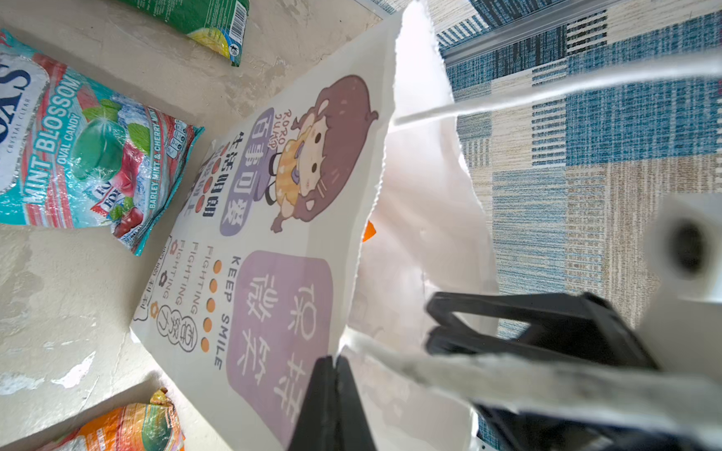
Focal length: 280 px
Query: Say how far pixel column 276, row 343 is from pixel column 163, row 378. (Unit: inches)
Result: 10.2 inches
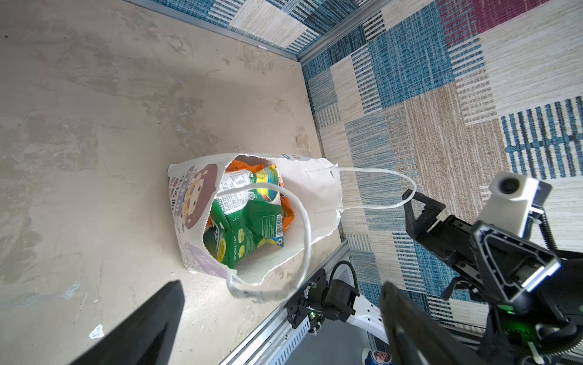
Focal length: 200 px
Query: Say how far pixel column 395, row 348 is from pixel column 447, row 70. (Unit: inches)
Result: 28.6 inches
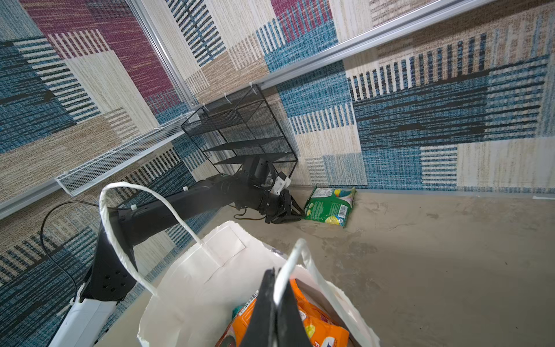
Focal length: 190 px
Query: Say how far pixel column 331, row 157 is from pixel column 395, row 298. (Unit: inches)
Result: 15.6 inches
